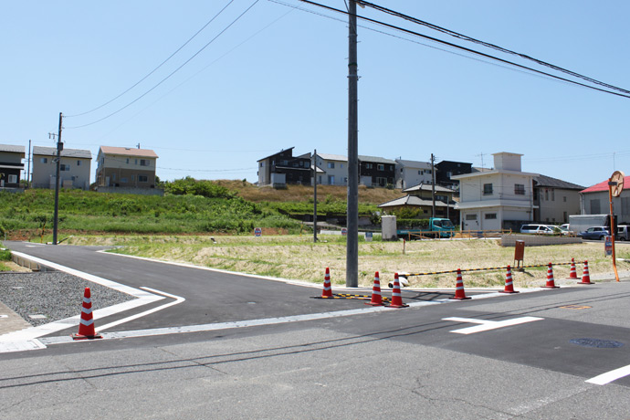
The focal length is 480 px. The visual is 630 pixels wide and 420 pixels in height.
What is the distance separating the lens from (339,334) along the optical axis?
8.63 m

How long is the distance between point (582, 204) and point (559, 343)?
54543mm

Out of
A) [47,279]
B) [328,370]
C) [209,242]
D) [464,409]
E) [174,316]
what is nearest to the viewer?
[464,409]

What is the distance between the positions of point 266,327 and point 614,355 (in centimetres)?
592

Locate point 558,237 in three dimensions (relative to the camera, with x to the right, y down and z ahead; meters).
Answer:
(19.99, 2.29, 39.53)

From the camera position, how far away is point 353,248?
15.9m

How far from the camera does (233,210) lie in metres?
65.2

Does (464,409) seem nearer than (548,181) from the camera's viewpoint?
Yes

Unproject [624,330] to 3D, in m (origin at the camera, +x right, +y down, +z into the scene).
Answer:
(5.69, 2.20, 8.83)

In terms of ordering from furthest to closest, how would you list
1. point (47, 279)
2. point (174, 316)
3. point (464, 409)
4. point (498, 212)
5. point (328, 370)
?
1. point (498, 212)
2. point (47, 279)
3. point (174, 316)
4. point (328, 370)
5. point (464, 409)

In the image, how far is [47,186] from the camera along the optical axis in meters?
70.8

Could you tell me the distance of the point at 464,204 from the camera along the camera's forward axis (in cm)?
5691

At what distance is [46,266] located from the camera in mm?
20516

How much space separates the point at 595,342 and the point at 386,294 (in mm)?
7165

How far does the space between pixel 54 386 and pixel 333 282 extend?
12610mm

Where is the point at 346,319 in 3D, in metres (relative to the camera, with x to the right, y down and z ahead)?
(0.68, 2.36, 10.41)

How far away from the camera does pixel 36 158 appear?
231ft

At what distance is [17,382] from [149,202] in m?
61.8

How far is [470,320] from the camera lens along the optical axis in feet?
31.9

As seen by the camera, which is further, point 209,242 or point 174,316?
point 209,242

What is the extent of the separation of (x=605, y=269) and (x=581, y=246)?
14061 mm

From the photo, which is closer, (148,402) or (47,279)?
(148,402)

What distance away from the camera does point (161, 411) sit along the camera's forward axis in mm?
4672
